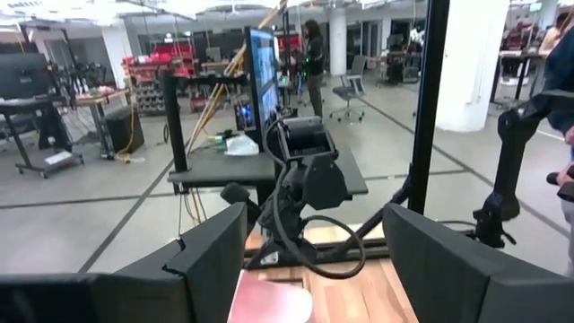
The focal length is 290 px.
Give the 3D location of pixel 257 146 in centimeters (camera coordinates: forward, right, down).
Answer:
(125.5, -13.6, -7.6)

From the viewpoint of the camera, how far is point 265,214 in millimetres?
445

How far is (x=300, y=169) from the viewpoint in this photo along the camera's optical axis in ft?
1.380

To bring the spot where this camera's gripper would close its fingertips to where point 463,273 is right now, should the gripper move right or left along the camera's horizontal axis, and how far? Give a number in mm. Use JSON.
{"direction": "right", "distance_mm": 29}

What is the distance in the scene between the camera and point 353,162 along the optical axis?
1.364m

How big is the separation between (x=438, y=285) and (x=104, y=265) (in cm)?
255.3

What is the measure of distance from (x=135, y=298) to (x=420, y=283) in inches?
2.87

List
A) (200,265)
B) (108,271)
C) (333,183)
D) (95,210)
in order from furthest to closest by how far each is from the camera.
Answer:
(95,210) > (108,271) > (333,183) > (200,265)

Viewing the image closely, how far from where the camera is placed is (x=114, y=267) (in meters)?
2.064

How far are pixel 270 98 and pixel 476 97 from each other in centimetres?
370.3

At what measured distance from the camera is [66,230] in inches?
99.91

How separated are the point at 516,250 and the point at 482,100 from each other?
2.632m

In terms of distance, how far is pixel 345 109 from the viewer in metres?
5.229

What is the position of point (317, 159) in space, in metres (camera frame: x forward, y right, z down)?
(0.390, 0.038, -0.007)

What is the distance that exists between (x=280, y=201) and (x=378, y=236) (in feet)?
1.885

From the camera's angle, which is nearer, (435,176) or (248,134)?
(248,134)

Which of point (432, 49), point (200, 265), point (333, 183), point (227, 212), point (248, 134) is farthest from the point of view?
point (248, 134)

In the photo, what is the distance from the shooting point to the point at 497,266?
6.1cm

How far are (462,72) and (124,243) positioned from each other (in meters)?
4.270

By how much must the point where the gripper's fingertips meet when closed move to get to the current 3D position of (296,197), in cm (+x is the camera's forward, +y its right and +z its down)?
(31.0, 0.0, 2.9)

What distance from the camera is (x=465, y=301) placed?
0.211ft

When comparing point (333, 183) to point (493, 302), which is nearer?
point (493, 302)

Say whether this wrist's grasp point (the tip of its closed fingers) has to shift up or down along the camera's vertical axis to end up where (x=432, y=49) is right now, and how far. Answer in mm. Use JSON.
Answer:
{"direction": "up", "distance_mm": 258}

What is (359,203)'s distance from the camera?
258.1 centimetres

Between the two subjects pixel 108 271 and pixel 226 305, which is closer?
pixel 226 305

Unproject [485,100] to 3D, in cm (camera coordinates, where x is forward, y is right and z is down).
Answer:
(395.7, 269.5, -87.1)

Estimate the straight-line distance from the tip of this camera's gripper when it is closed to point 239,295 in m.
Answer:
0.538
